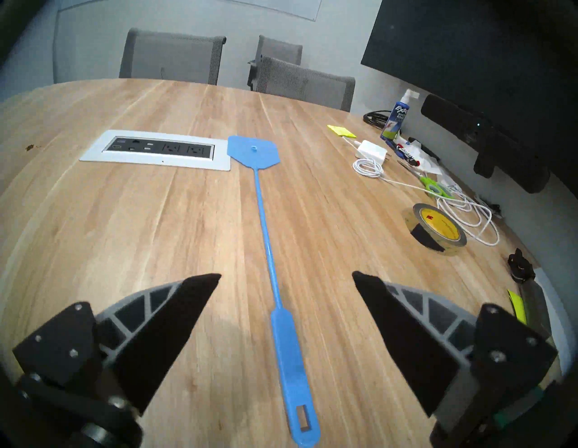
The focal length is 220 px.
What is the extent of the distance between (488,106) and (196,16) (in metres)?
2.476

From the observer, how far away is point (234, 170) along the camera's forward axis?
14.67 inches

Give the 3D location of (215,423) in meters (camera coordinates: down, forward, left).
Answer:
(0.146, 0.130, 0.050)

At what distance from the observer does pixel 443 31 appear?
22.07 inches

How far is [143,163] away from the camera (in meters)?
0.326

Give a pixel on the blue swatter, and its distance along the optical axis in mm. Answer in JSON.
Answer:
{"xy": [271, 257], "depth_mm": 253}

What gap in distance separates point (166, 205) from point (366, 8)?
2.590 metres

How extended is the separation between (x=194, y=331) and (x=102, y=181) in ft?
0.830

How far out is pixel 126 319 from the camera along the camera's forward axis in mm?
67

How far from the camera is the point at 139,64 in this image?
2.687 feet

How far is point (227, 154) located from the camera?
1.332 feet

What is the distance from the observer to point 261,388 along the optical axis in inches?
6.16

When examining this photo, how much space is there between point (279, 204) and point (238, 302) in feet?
0.549

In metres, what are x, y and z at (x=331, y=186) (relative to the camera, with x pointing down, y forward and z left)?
(-0.062, 0.413, -0.086)

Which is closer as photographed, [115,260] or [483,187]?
[115,260]

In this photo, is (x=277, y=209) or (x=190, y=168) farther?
(x=190, y=168)

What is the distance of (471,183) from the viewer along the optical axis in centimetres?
65.4

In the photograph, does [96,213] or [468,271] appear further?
[468,271]
